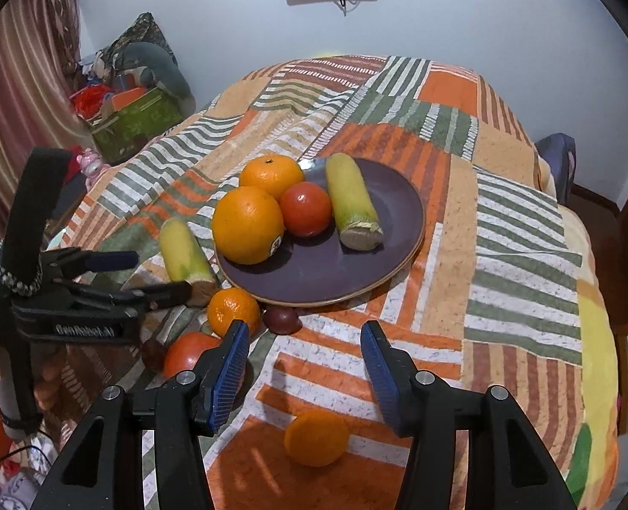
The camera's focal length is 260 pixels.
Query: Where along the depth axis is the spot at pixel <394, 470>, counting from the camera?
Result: 0.105 m.
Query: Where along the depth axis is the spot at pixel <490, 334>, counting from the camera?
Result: 0.154 m.
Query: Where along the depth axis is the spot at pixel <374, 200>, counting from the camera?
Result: 0.245 m.
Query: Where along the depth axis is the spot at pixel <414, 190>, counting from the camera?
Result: 0.228 m.
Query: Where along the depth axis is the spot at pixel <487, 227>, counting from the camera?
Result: 0.212 m.
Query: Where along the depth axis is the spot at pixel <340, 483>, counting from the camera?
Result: 0.103 m.
